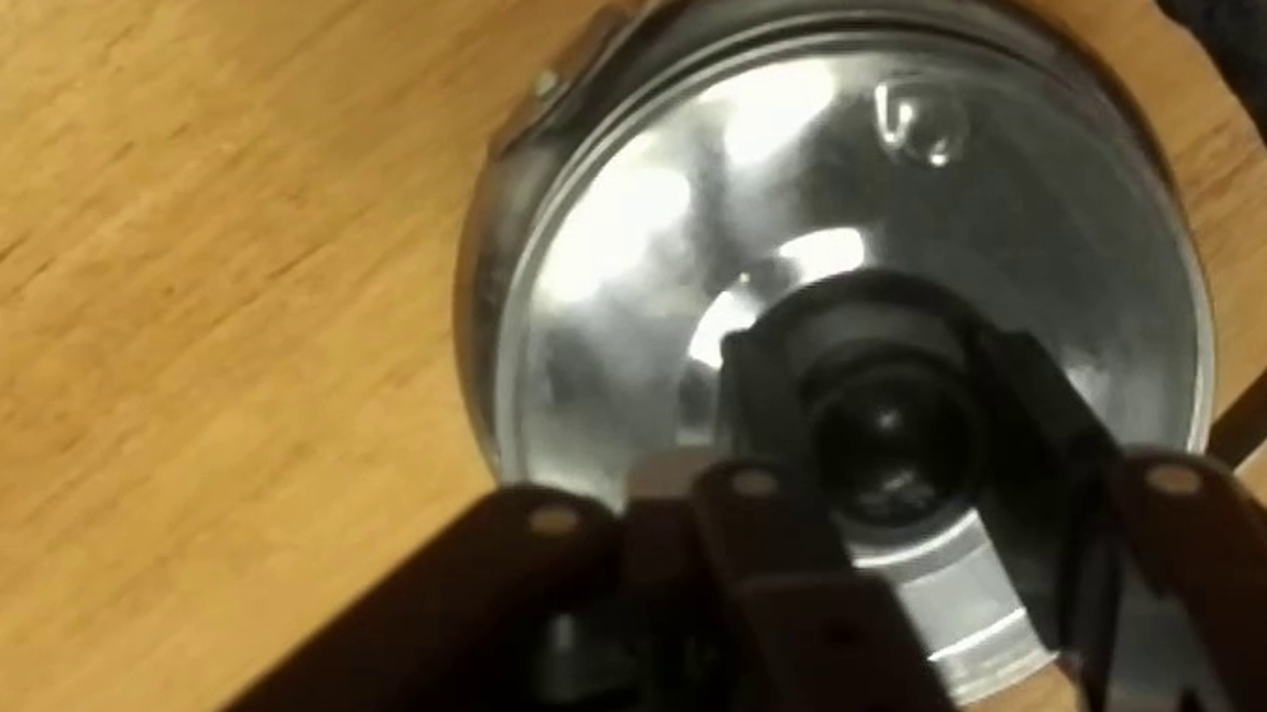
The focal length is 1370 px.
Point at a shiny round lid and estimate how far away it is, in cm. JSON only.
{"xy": [821, 156], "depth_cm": 17.3}
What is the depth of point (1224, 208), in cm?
26.3
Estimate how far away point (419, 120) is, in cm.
25.2
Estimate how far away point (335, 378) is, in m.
0.26
